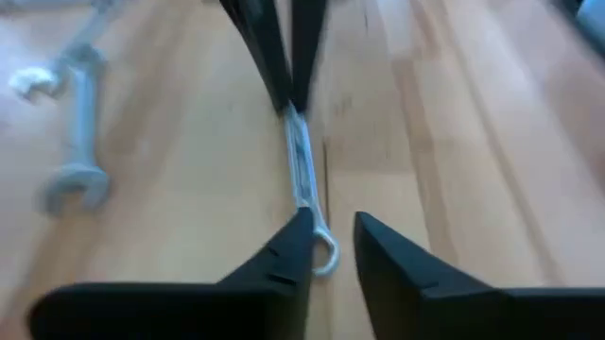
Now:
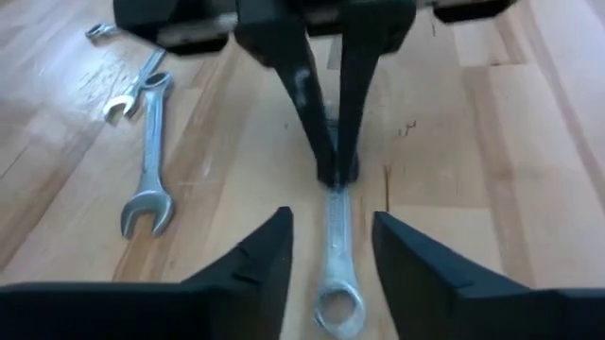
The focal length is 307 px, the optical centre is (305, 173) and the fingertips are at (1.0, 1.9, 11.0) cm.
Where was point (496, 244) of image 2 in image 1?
[420, 204]
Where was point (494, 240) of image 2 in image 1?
[419, 201]
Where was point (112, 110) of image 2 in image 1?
[34, 84]
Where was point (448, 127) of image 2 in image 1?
[379, 107]
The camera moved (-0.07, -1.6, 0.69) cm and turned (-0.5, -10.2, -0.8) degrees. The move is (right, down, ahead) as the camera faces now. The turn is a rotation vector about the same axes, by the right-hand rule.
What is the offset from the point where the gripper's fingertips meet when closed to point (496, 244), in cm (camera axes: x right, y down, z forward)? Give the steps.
Match in image 1: (420, 204)
Lens distortion: small
Corrected for the turn = (420, 204) rotated by (0.5, 10.2, 0.8) degrees = (487, 206)
Parallax in y = 206 - 244 = -38 px
Pixels from centre = 206 - 173 = 33 px
Depth = (focal length · move down - pixels from centre · move ahead) / parallax = (307 · (-1.6) - 33 · 0.69) / (-38) = (-491.2 - 22.77) / (-38) = -513.97 / (-38) = 13.5 cm
Right of the camera = (x - centre x) · depth / focal length = (496 - 305) · 13.5 / 307 = 8.4 cm
Down from the camera = (y - centre y) · depth / focal length = (244 - 173) · 13.5 / 307 = 3.1 cm
Offset = (right, down, depth) - fingertips = (8.4, 3.1, 13.5) - (1.0, 1.9, 11.0) = (7.4, 1.2, 2.5) cm
Would the fingertips close on that exact spot? no
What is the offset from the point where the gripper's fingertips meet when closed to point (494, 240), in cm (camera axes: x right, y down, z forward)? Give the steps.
Match in image 1: (419, 201)
Lens distortion: small
Corrected for the turn = (419, 201) rotated by (0.5, 10.2, 0.8) degrees = (486, 203)
Parallax in y = 203 - 240 = -37 px
Pixels from centre = 203 - 173 = 30 px
Depth = (focal length · move down - pixels from centre · move ahead) / parallax = (307 · (-1.6) - 30 · 0.69) / (-37) = (-491.2 - 20.7) / (-37) = -511.9 / (-37) = 13.8 cm
Right of the camera = (x - centre x) · depth / focal length = (494 - 305) · 13.8 / 307 = 8.5 cm
Down from the camera = (y - centre y) · depth / focal length = (240 - 173) · 13.8 / 307 = 3.0 cm
Offset = (right, down, depth) - fingertips = (8.5, 3.0, 13.8) - (1.0, 1.9, 11.0) = (7.5, 1.1, 2.8) cm
Would the fingertips close on that exact spot? no
